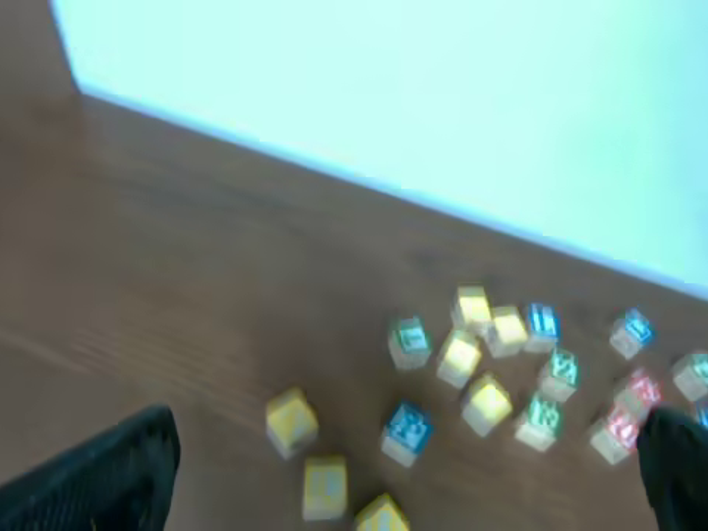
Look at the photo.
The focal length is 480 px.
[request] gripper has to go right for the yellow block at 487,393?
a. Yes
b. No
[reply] a
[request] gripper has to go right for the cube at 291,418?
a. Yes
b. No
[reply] b
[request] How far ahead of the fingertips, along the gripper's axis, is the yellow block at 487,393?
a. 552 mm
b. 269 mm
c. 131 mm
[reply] b
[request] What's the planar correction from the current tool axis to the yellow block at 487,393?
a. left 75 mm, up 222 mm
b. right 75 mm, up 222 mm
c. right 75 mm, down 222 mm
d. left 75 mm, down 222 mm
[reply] c
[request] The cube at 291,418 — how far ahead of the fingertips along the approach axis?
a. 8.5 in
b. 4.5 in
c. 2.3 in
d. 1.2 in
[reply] a
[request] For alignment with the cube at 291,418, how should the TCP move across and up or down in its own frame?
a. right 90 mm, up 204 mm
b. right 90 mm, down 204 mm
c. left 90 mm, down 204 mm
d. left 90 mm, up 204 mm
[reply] c
